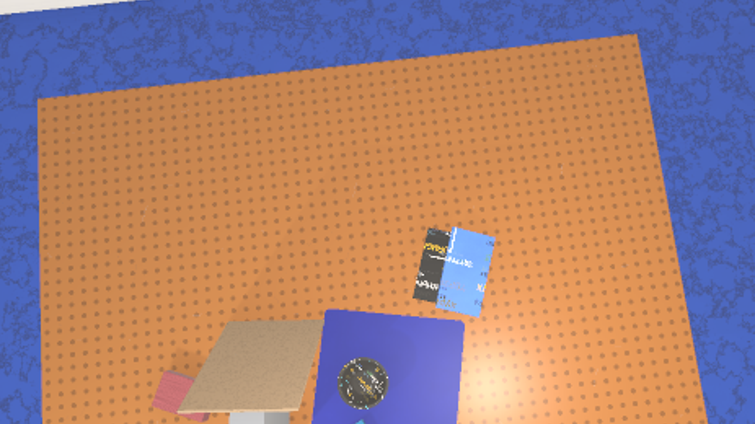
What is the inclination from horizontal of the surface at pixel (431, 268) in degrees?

0 deg

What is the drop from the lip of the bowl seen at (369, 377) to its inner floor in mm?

35 millimetres

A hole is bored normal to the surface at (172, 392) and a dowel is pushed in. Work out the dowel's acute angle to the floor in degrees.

90 deg

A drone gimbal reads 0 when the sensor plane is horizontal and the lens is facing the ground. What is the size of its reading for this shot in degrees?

14 deg

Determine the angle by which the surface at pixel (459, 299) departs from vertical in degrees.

78 deg

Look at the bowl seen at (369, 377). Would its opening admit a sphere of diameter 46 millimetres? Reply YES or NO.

YES

